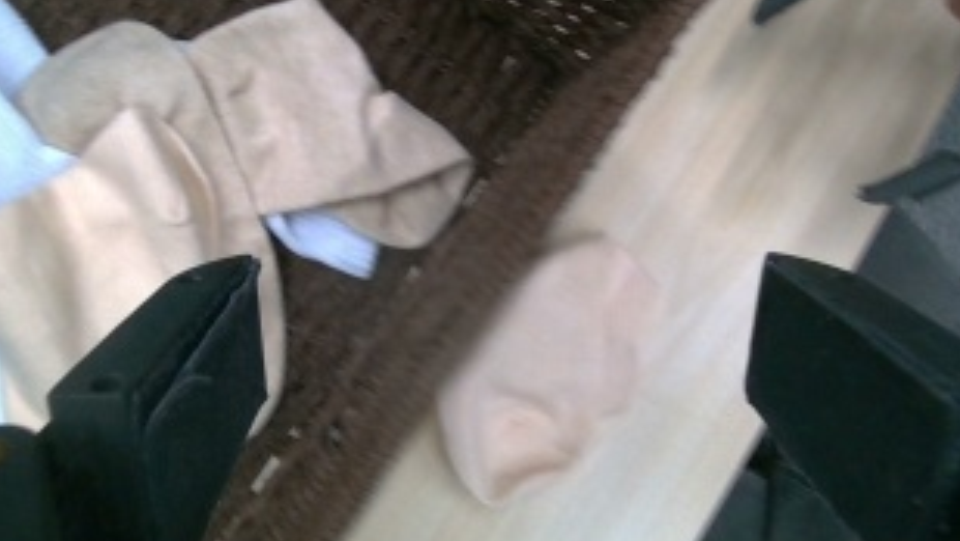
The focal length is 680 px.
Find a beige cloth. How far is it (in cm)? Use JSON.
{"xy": [234, 125], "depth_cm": 26.6}
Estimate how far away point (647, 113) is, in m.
0.335
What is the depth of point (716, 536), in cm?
40.9
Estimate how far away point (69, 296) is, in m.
0.236
